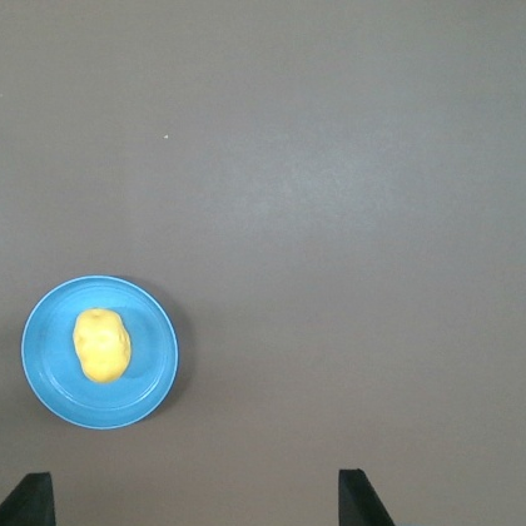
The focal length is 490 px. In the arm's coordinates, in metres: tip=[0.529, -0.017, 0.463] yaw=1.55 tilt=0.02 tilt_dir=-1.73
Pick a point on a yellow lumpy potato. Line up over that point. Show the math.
Yellow lumpy potato: pixel (102, 338)
Going straight down, the gripper lands at: (224, 308)
Gap right in the picture ~ -0.145 m
Gap up in the picture ~ -0.030 m
Picture right, in the arm's axes = (cos(yaw), sin(yaw)) = (cos(1.55), sin(1.55)) = (0.021, 1.000)
Picture up, in the arm's axes = (-sin(yaw), cos(yaw)) = (-1.000, 0.021)
Move = gap right * picture right + gap up * picture up = -0.145 * (0.021, 1.000) + (-0.030) * (-1.000, 0.021) = (0.027, -0.146) m
Goal = tip + move = (0.529, -0.017) + (0.027, -0.146) = (0.556, -0.163) m
Distance to move = sqrt(0.027**2 + (-0.146)**2) = 0.148 m
Lined up before moving (within 0.02 m)? 0.148 >= 0.02, so no
